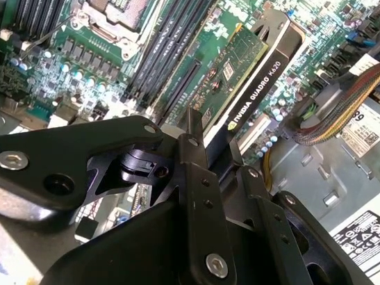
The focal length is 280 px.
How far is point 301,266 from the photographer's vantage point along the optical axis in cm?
7.6

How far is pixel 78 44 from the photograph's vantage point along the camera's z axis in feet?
0.94

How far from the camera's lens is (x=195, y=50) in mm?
287

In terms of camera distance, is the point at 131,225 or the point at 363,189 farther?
the point at 363,189

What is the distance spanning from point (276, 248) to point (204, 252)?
0.03 meters

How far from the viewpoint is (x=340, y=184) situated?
0.767ft

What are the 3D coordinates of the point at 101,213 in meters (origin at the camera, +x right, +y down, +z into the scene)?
(-0.086, 0.069, 0.267)

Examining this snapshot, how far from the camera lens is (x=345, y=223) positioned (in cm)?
21.6

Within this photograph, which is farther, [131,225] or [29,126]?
[29,126]

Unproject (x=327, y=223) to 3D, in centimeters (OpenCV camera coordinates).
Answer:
(11.7, 6.8, 22.7)

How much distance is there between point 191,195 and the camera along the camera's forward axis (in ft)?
0.28

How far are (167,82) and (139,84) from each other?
3.1cm

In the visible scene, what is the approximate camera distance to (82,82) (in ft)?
1.01

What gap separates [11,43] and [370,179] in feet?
1.19

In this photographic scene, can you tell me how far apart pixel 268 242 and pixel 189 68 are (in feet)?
0.80

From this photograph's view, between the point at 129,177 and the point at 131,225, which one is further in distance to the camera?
the point at 129,177

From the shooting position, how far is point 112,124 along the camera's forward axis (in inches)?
4.02
